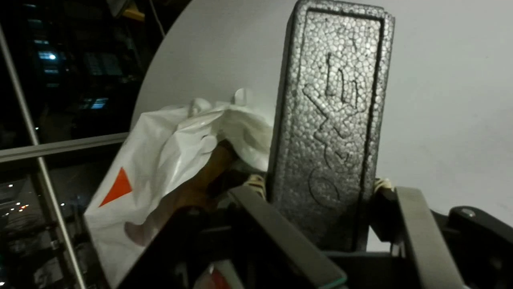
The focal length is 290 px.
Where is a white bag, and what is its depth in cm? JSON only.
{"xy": [177, 133], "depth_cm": 28.7}
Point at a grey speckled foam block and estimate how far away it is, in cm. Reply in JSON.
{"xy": [341, 31], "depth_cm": 13.1}
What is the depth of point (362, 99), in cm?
13.3
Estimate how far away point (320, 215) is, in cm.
13.5
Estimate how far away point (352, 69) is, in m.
0.131
